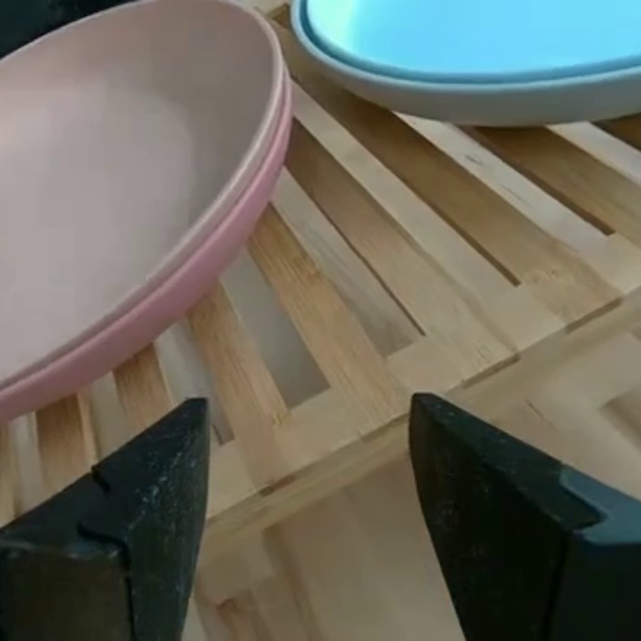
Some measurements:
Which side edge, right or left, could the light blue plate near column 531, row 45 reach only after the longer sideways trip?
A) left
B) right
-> A
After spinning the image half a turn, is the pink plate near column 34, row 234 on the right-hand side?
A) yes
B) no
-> A
